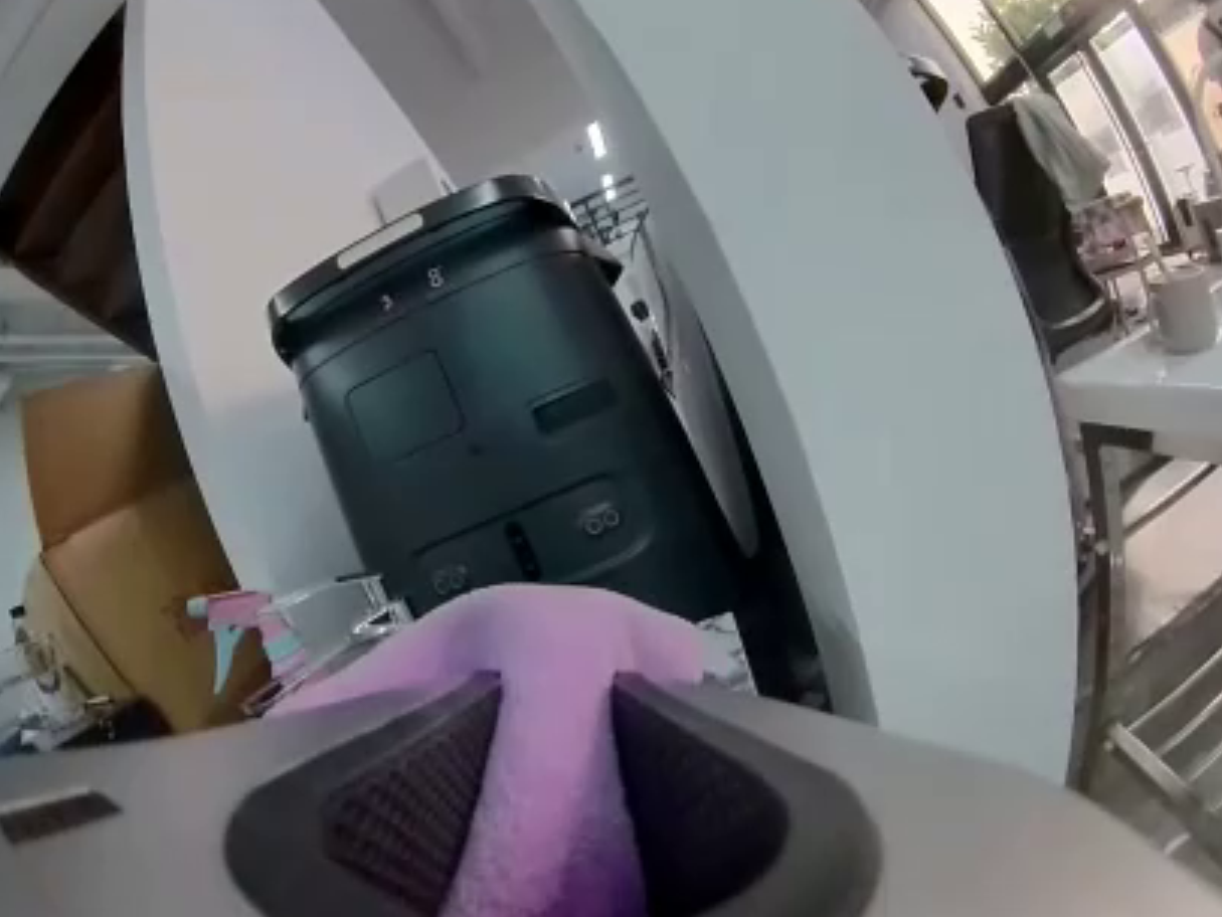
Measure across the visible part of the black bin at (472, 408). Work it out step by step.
Real size ~ 51.0 cm
Edge pixels: (344, 515), (659, 378)
Apparent size = sqrt((659 - 344)**2 + (515 - 378)**2) = 344 px
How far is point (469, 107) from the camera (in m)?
3.855
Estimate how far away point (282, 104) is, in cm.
117.5
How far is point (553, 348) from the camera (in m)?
0.603
